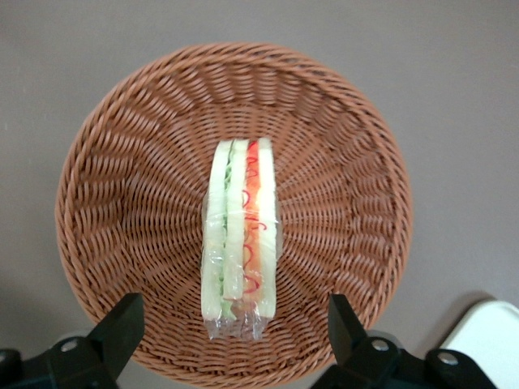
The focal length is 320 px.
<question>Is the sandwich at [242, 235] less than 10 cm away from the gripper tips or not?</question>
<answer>yes</answer>
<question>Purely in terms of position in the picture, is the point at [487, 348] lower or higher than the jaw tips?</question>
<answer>lower</answer>
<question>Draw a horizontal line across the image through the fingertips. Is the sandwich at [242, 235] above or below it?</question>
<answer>above</answer>
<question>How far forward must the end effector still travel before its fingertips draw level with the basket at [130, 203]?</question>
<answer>~13.8 cm</answer>
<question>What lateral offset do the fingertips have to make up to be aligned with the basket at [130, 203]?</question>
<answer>left 11.1 cm</answer>
